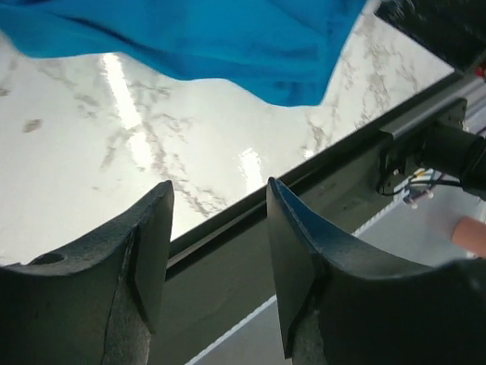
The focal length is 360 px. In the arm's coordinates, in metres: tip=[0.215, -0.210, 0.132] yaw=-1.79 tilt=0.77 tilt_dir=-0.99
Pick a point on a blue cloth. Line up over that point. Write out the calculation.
Blue cloth: at (252, 3)
Where the gripper would land: (116, 119)
Error right in the picture ≈ 0.074 m
Error up in the picture ≈ 0.073 m
Picture right, in the arm's axes = (cos(yaw), sin(yaw)) = (cos(-1.79), sin(-1.79)) = (-0.217, -0.976)
Picture up, in the arm's axes = (-sin(yaw), cos(yaw)) = (0.976, -0.217)
Move = error right × picture right + error up × picture up = 0.074 × (-0.217, -0.976) + 0.073 × (0.976, -0.217) = (0.055, -0.088) m
New position = tip + move = (0.215, -0.210) + (0.055, -0.088) = (0.270, -0.298) m
Length of the move = √(0.055² + (-0.088)²) = 0.104 m
Lined up already (within 0.02 m)? 0.104 ≥ 0.02, so no
